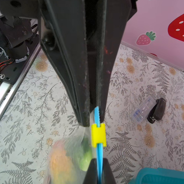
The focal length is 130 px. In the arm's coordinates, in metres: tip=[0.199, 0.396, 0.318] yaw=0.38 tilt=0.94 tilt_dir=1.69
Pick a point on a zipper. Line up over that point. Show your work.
Zipper: at (99, 152)
Spot straight below the gripper: (61, 159)
Offset right in the picture ≈ -0.005 m (as if seen from straight overhead; perspective puts the point's pixel right of the landing spot)
Offset up in the picture ≈ 0.009 m
Picture right, in the arm's axes = (cos(yaw), sin(yaw)) = (cos(0.38), sin(0.38)) = (0.929, 0.371)
Picture up, in the arm's axes = (-sin(yaw), cos(yaw)) = (-0.371, 0.929)
Move = offset right × picture right + offset up × picture up = -0.005 × (0.929, 0.371) + 0.009 × (-0.371, 0.929) = (-0.008, 0.007) m
Target = tip + move = (0.199, 0.396) + (-0.008, 0.007) = (0.191, 0.403) m
Length of the move = √((-0.008)² + 0.007²) = 0.011 m
Already lined up (within 0.02 m)? 0.011 < 0.02, so yes
